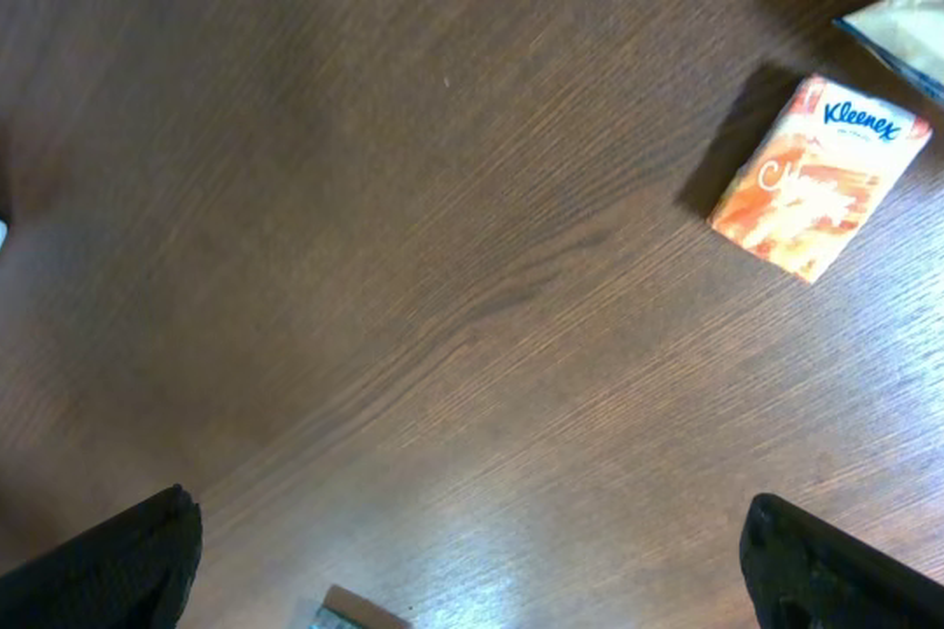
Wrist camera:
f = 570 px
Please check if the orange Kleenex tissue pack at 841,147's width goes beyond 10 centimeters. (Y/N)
N.
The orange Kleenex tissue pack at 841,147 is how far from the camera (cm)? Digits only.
23.3
